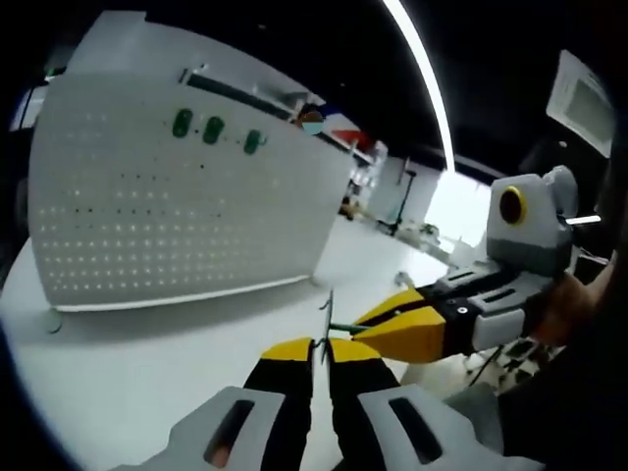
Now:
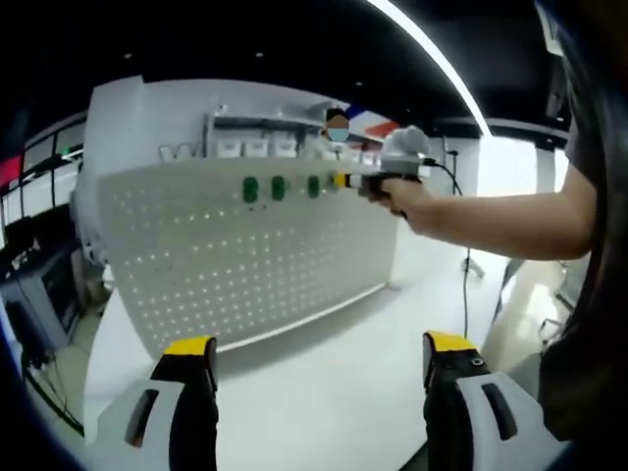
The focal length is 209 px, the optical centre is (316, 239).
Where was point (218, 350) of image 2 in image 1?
[111, 307]
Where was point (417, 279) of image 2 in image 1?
[344, 280]
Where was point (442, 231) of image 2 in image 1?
moved
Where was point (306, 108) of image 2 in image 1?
[283, 93]
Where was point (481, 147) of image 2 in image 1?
[440, 180]
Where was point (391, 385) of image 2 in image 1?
hidden
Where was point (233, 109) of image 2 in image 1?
[212, 71]
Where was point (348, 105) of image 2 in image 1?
[323, 102]
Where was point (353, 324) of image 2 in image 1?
[263, 310]
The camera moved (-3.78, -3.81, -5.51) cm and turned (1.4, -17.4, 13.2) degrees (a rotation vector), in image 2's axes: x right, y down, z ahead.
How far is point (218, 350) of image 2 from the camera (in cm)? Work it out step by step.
In image 1: (111, 307)
Lens distortion: too large to triangulate
Depth by eye ~ 36.1 cm
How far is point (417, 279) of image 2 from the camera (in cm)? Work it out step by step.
In image 1: (344, 280)
Lens distortion: too large to triangulate
Depth by eye ~ 68.9 cm
